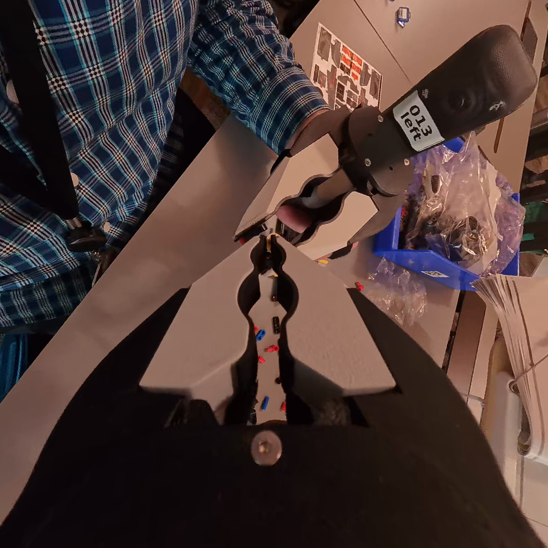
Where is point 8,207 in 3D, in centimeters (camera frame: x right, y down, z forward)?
(-18.3, -4.7, 17.9)

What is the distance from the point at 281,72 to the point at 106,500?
1.145ft

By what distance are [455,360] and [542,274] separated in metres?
2.420

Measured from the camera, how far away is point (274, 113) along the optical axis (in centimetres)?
28.8

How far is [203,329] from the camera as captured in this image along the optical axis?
0.079 meters

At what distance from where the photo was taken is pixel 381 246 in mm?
428

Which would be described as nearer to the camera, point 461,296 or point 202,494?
point 202,494

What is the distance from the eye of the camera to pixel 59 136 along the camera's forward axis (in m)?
0.159

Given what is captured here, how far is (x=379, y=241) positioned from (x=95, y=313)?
40.1cm

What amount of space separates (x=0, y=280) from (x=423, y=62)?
2.756 feet

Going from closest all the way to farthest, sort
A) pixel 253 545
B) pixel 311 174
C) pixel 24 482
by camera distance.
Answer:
pixel 253 545
pixel 311 174
pixel 24 482

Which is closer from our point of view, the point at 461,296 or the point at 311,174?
the point at 311,174

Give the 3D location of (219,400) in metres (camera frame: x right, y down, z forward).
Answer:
(-0.014, 0.032, 0.071)

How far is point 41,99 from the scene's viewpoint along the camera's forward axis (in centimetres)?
13.8

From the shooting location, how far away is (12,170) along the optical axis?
15.1cm

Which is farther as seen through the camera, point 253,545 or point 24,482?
point 24,482

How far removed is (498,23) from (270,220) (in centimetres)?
114.6

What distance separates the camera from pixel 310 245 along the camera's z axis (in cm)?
17.2

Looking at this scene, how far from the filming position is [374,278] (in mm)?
457

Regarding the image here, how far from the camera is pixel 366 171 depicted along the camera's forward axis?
0.195 meters

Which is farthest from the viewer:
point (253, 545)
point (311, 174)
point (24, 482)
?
point (24, 482)

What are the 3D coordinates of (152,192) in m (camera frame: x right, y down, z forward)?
(-0.162, -0.110, 0.347)

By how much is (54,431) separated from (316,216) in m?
0.210
